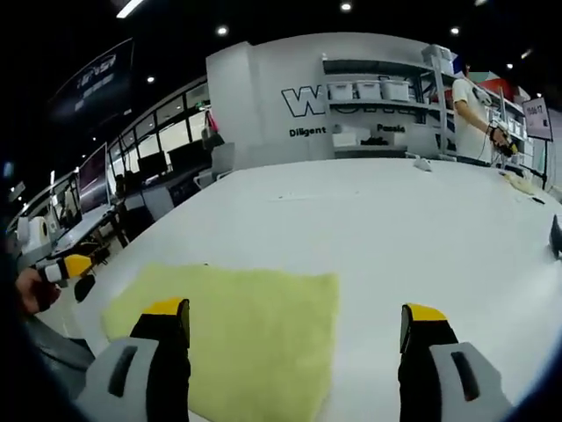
Which is the far one, the spot at pixel (x=333, y=126) or the spot at pixel (x=338, y=364)?

The spot at pixel (x=333, y=126).

What distance is the spot at pixel (x=424, y=305) from the camera at? Measure in mm.

About 163 millimetres.

Camera-to-spot at pixel (x=300, y=82) range? Measure in mm.

About 2115 millimetres.

Estimate the camera's range to the spot at pixel (x=358, y=192). Measure in mm.

About 512 millimetres.

Of the spot at pixel (x=388, y=104) and the spot at pixel (x=435, y=273), which has the smaller depth?

The spot at pixel (x=435, y=273).

Please compute the straight-line distance between the spot at pixel (x=435, y=273) and the spot at pixel (x=388, y=104). Measure in mm.

About 2204 millimetres.

